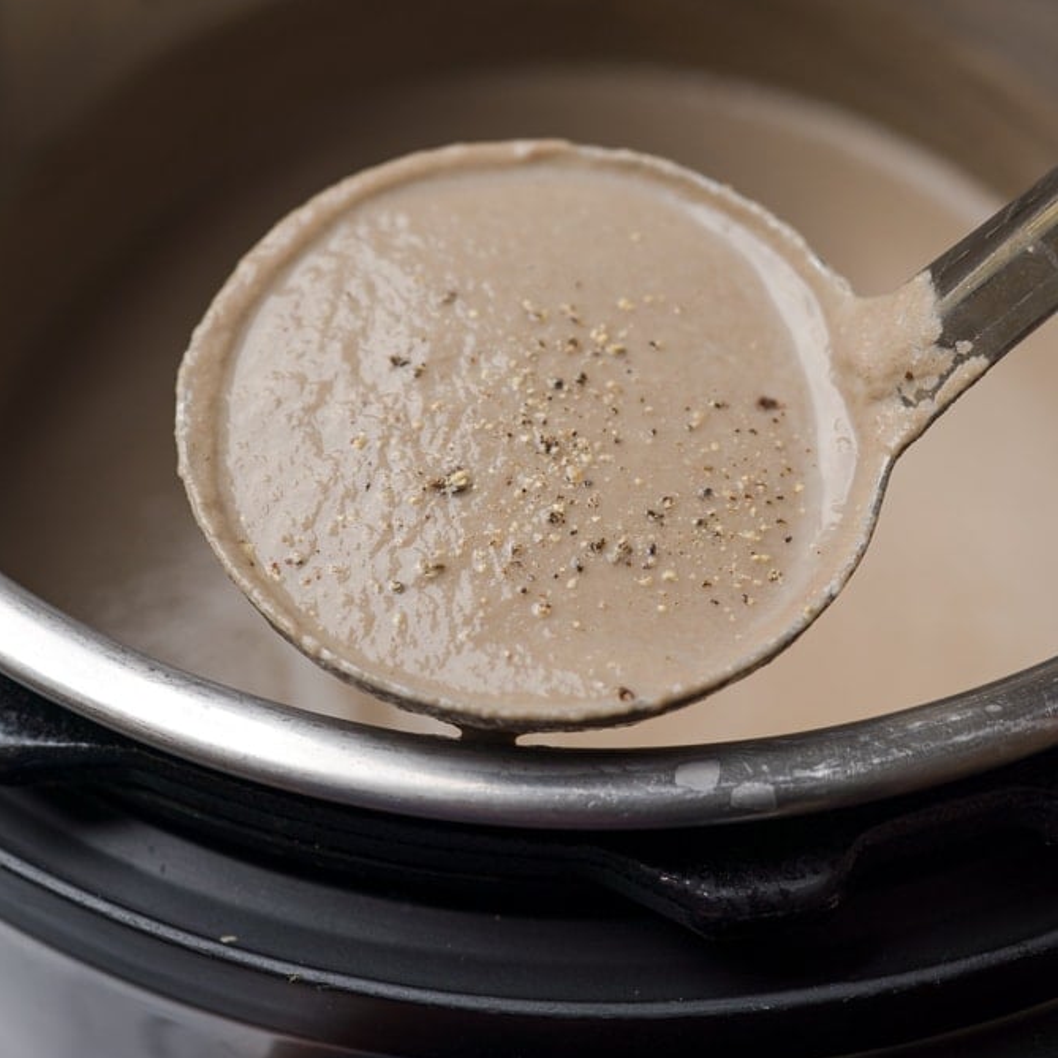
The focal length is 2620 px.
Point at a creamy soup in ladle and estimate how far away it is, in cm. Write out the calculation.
Position in the image: (544, 434)
Edge pixels: (177, 434), (918, 427)
Size in pixels = sqrt((918 - 177)**2 + (434 - 427)**2) = 741 px
True size ~ 9.6 cm
Depth = focal length * true size / size in pixels = 2620 * 9.6 / 741 = 33.9 cm
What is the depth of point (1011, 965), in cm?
30.9
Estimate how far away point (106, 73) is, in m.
0.472
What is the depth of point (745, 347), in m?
0.351
